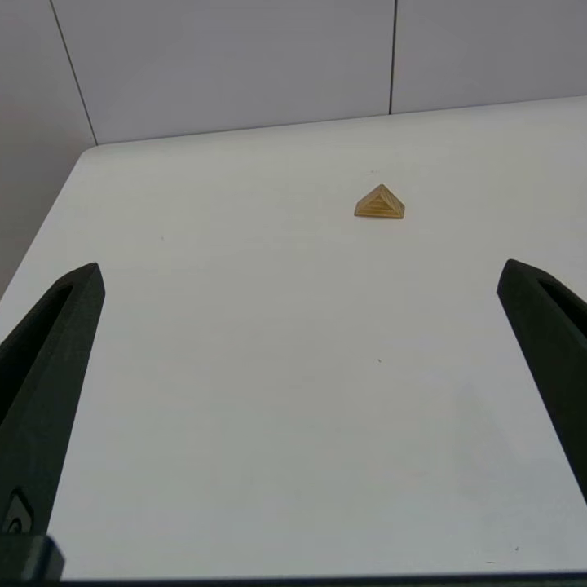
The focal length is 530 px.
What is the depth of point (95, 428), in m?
0.356
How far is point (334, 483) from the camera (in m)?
0.311
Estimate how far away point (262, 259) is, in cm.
48.7
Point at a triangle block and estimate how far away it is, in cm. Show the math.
Position in the image: (380, 205)
Edges: (360, 199), (401, 202)
Apparent span = √((401 - 360)² + (202 - 199)²) = 41 px
Actual span ≈ 4.0 cm
Distance = focal length · actual span / apparent span = 530 · 4.0 / 41 = 51.7 cm
